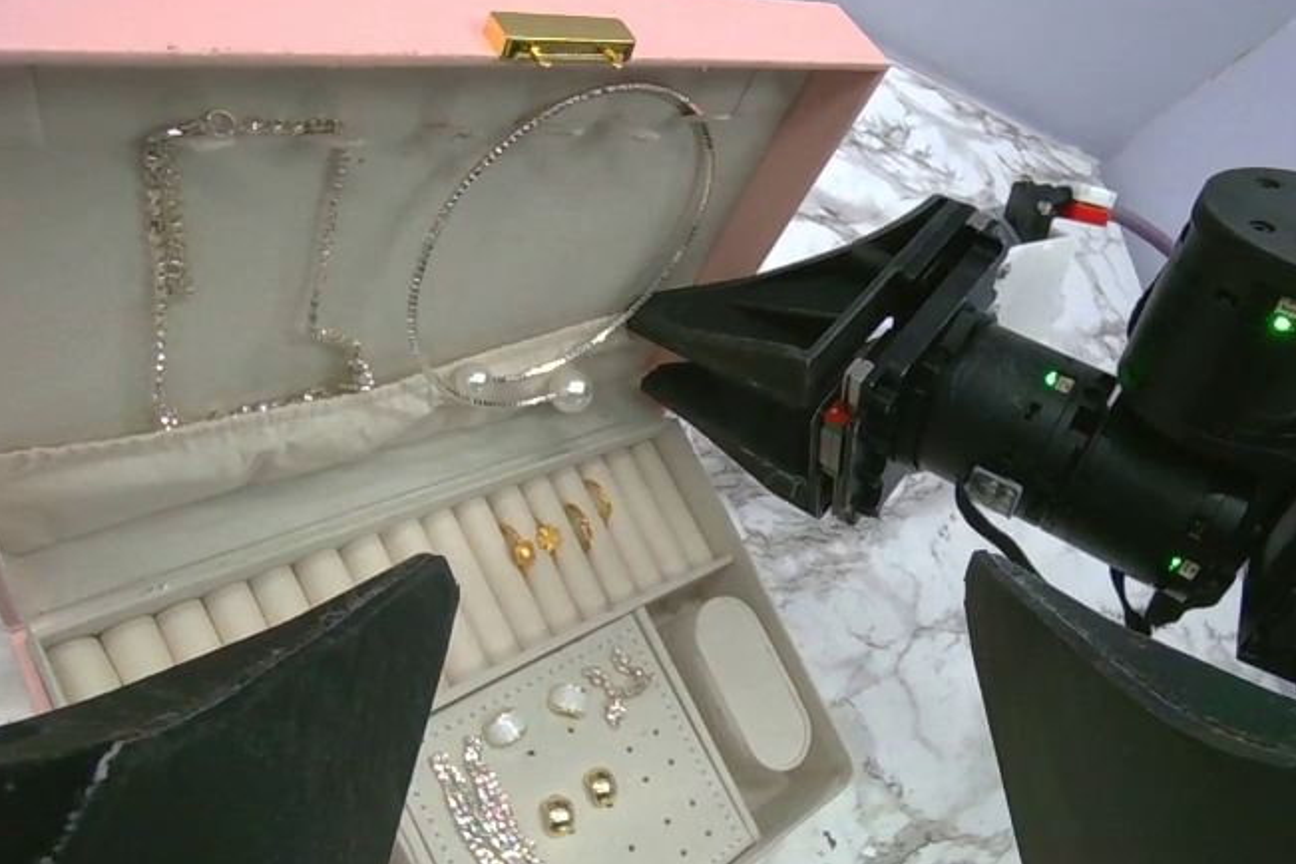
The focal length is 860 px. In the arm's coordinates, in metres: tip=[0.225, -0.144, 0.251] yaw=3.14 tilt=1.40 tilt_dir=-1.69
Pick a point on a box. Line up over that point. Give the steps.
Box: pixel (158, 534)
Spot straight below the gripper: (433, 733)
Offset right in the picture ≈ -0.087 m
Offset up in the picture ≈ 0.046 m
Picture right, in the arm's axes = (cos(yaw), sin(yaw)) = (cos(3.14), sin(3.14)) = (-1.000, 0.002)
Picture up, in the arm's axes = (-sin(yaw), cos(yaw)) = (-0.002, -1.000)
Move = offset right · picture right + offset up · picture up = -0.087 · (-1.000, 0.002) + 0.046 · (-0.002, -1.000) = (0.087, -0.046) m
Target = tip + move = (0.225, -0.144) + (0.087, -0.046) = (0.312, -0.190) m
Length of the move = √(0.087² + (-0.046)²) = 0.098 m
Lined up before the move (within 0.02 m)? 0.098 ≥ 0.02, so no
